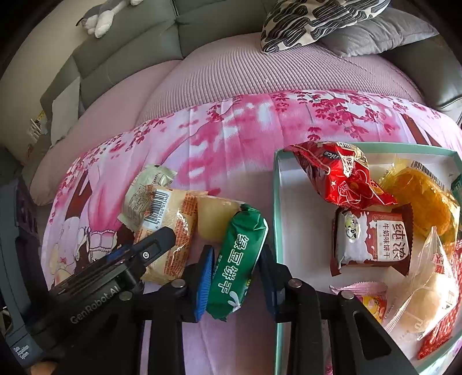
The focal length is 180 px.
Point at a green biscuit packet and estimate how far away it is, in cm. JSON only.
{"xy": [247, 228], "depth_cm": 10.9}
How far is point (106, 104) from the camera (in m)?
0.508
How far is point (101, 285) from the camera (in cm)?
6.1
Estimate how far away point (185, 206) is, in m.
0.160
